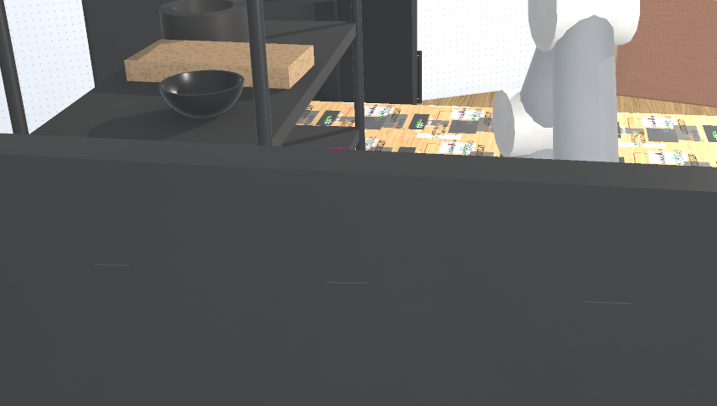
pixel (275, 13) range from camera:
234.5 centimeters
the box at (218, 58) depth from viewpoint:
101.7 centimeters
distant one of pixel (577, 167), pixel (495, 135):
pixel (495, 135)
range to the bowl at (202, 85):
95.3 centimeters
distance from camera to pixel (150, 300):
33.7 centimeters
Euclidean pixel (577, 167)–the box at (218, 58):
76.8 centimeters
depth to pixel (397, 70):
205.4 centimeters
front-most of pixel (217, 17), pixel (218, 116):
pixel (218, 116)
